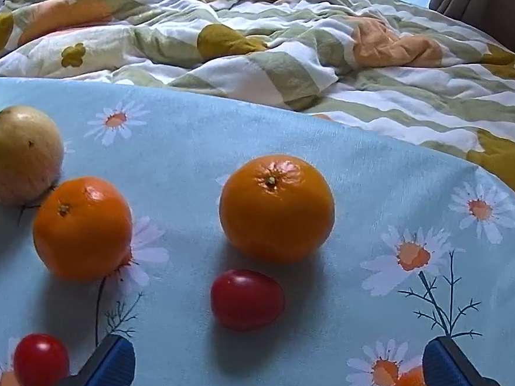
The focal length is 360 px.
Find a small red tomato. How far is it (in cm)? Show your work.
Pixel: (246, 299)
Edge pixels: (210, 300), (284, 300)
Size in the image = 284 - 210 = 74 px
Actual size ≈ 3.5 cm
Depth = focal length · actual size / size in the image = 360 · 3.5 / 74 = 17.0 cm
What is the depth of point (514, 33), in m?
0.888
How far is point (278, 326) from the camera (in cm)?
17.8
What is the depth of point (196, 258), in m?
0.198
